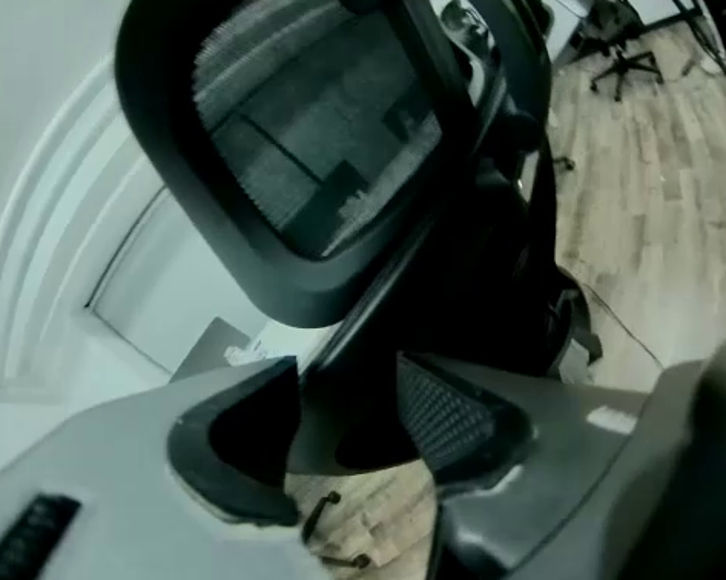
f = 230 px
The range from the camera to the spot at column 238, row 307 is 172.7 centimetres.
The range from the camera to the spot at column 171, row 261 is 142.4 centimetres.
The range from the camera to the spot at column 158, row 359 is 154.2 centimetres.
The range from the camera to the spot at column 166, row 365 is 158.0 centimetres.
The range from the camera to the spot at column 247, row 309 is 176.2 centimetres.
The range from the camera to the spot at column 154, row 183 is 111.5 centimetres.
